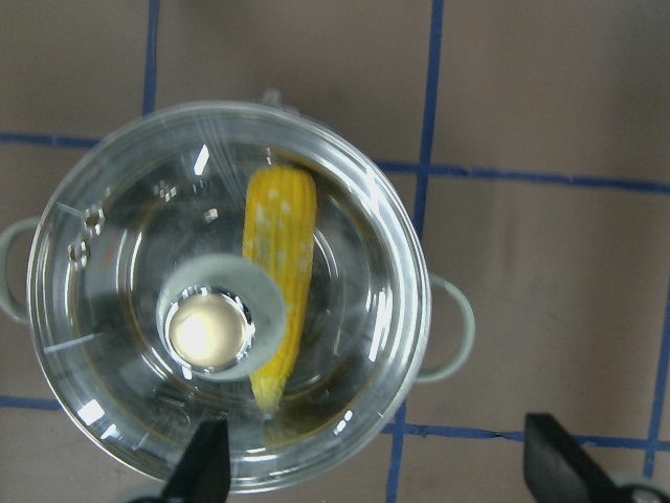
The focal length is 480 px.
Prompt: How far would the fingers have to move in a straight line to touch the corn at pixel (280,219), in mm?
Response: The corn at pixel (280,219) sits 197 mm from the gripper's fingertips.

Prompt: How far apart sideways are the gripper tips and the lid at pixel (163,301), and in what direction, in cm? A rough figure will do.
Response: Centering the tool tip on the lid at pixel (163,301) calls for a sideways translation of 11 cm left.

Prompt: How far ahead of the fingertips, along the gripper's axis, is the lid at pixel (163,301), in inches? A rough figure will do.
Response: Along the tool axis, the lid at pixel (163,301) sits beyond the tool tip by 4 in.

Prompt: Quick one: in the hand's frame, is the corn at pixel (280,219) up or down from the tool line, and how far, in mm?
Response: The TCP, moving up or down in gripper coordinates to center on the corn at pixel (280,219), needs to go 64 mm up.

